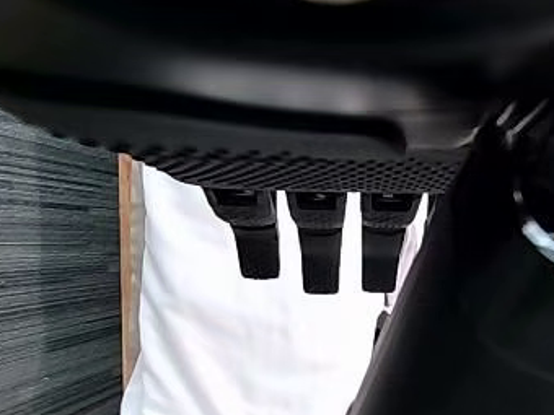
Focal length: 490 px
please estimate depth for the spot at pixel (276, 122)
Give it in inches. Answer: 2.5 in
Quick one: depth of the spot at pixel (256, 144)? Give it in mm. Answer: 70 mm
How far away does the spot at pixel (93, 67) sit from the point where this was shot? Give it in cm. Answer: 6.1 cm
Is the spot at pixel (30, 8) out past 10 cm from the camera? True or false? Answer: false
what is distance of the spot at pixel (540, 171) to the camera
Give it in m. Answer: 0.058 m
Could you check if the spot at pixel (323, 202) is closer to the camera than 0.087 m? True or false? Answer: false
